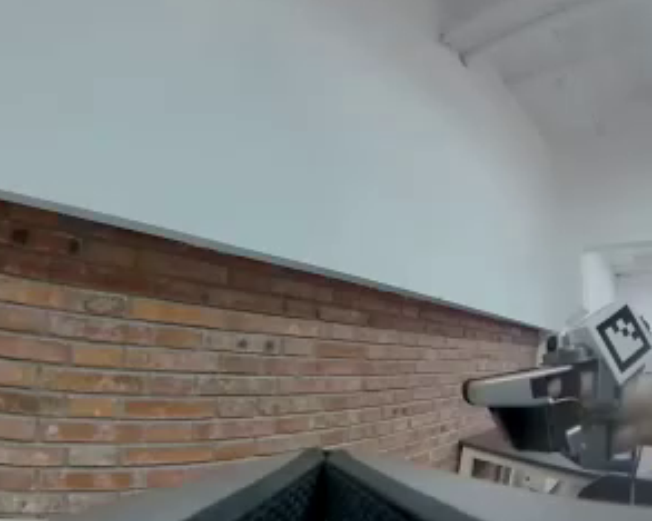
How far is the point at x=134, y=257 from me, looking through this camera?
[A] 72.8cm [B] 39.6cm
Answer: A
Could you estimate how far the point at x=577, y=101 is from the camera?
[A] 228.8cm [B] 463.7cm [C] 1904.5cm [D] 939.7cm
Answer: A
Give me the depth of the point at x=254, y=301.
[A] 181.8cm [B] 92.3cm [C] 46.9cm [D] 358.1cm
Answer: B
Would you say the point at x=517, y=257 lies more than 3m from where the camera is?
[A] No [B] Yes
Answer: A
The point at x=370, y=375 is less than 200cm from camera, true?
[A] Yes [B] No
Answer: A
